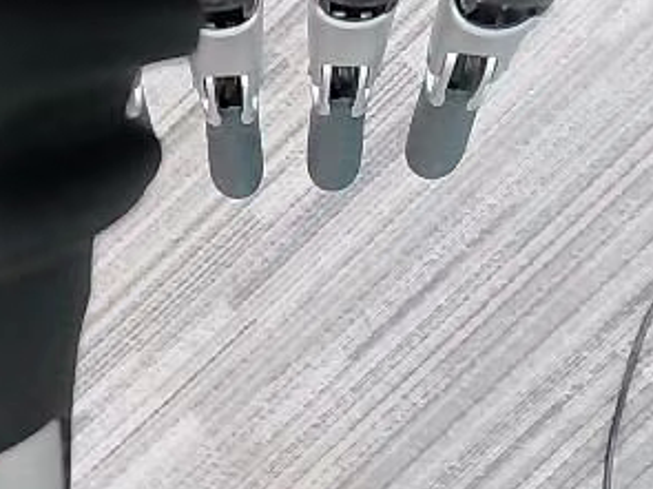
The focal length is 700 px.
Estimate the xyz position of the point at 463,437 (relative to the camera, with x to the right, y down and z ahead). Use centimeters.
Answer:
(11.3, 15.9, 58.7)

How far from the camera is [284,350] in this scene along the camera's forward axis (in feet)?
1.975

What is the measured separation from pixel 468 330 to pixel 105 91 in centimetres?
58.1

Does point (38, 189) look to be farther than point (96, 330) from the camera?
No

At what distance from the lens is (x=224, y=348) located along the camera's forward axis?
60.0cm

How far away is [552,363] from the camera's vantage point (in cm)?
61.4

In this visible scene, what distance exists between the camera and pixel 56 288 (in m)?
0.063

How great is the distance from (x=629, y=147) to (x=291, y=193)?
0.291m

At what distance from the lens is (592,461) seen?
588mm

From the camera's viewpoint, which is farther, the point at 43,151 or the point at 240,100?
the point at 240,100

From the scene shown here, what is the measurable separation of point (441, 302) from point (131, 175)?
1.885 feet

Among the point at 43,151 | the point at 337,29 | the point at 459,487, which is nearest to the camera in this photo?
the point at 43,151

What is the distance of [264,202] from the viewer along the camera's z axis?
2.136 feet

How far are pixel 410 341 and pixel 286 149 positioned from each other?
0.210 meters

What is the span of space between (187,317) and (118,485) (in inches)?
6.28

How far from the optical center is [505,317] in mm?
625

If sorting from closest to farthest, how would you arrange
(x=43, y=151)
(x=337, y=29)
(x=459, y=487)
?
(x=43, y=151) → (x=337, y=29) → (x=459, y=487)

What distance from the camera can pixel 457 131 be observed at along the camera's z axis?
18.0 cm

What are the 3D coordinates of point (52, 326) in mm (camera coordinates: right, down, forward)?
(-27, 8, 65)

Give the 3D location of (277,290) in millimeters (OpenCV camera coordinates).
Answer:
(-42, 40, 621)

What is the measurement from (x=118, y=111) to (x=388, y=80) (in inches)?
25.76

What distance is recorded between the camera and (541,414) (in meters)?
0.598

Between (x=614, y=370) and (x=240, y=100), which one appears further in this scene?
(x=614, y=370)
